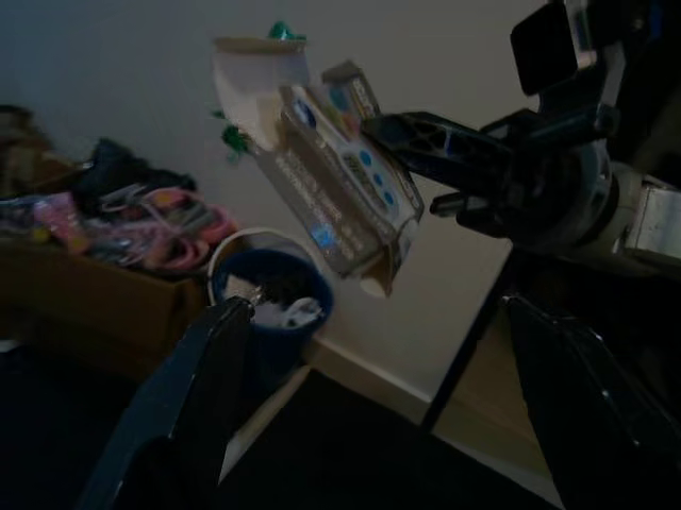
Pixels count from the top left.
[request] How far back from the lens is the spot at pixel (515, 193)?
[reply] Close to 22.4 cm.
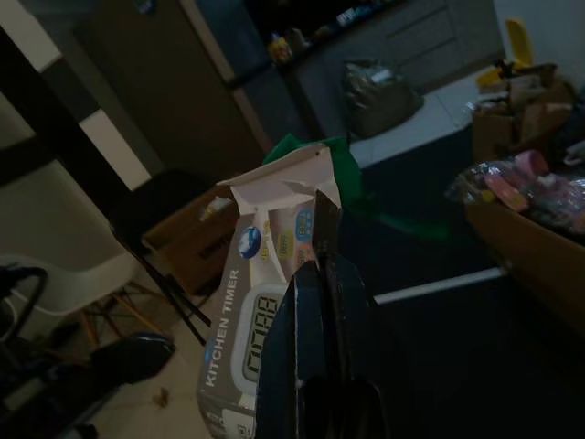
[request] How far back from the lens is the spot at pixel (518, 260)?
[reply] Close to 83.3 cm.
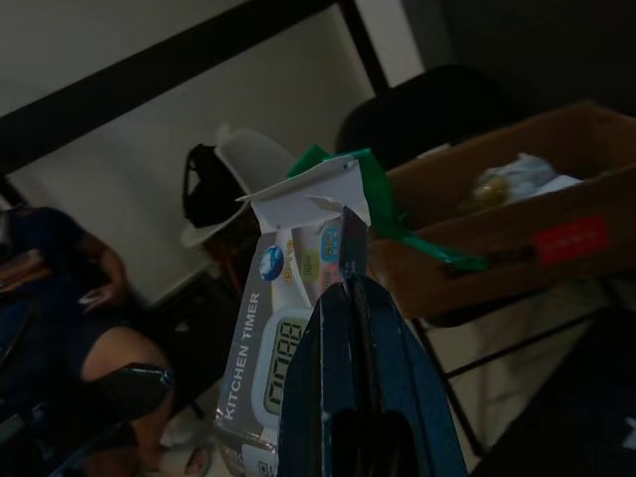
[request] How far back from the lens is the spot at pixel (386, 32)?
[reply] Close to 100.8 cm.
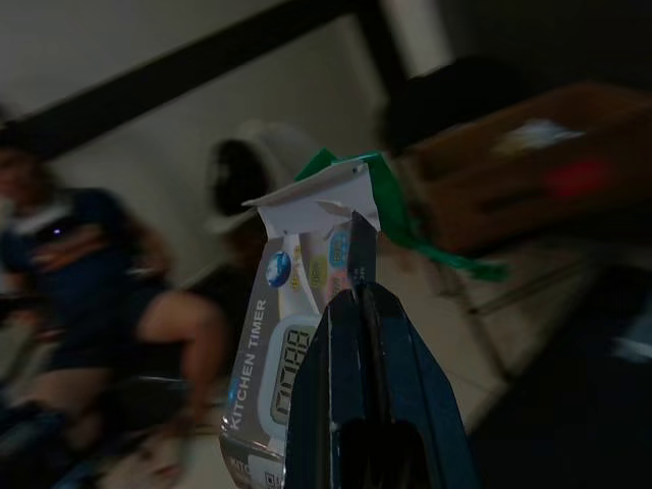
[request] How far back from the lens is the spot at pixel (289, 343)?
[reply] Close to 14.2 cm.
